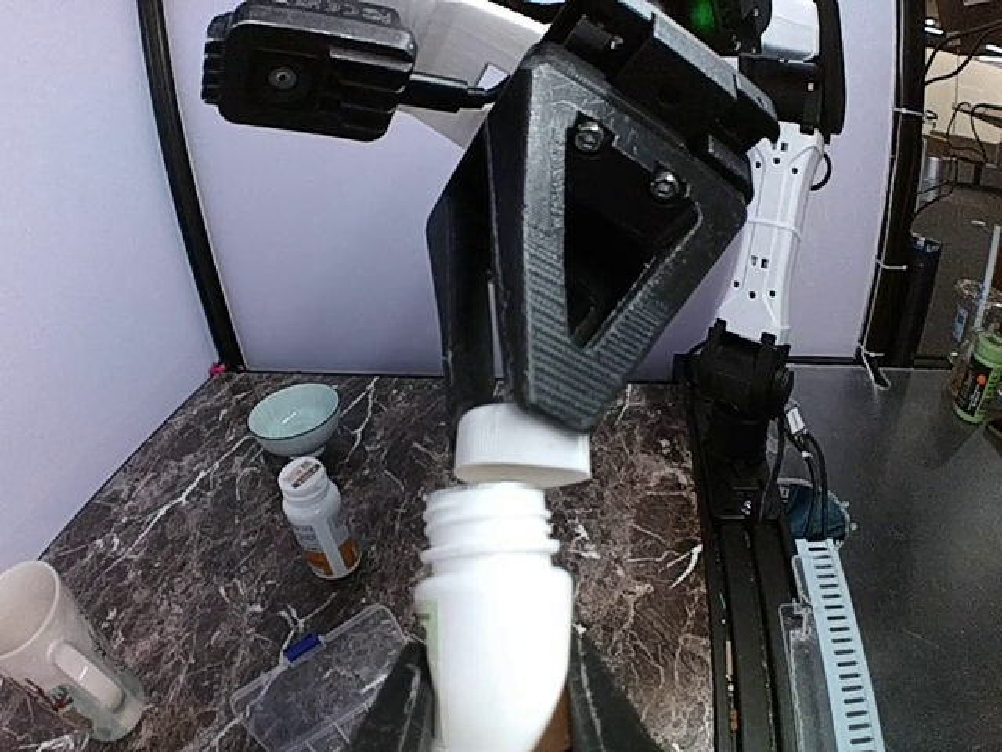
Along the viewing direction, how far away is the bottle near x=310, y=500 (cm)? Its depth is about 40.2 cm.
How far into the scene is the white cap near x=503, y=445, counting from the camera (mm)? Estimated at 93 mm.
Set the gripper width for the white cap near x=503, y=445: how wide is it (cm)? Probably around 1.2 cm.
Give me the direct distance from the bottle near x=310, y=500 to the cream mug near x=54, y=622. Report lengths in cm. 22.2 cm or so.
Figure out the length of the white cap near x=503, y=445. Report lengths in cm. 2.4 cm, roughly.
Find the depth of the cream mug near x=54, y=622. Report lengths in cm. It's roughly 24.5 cm from the lens.
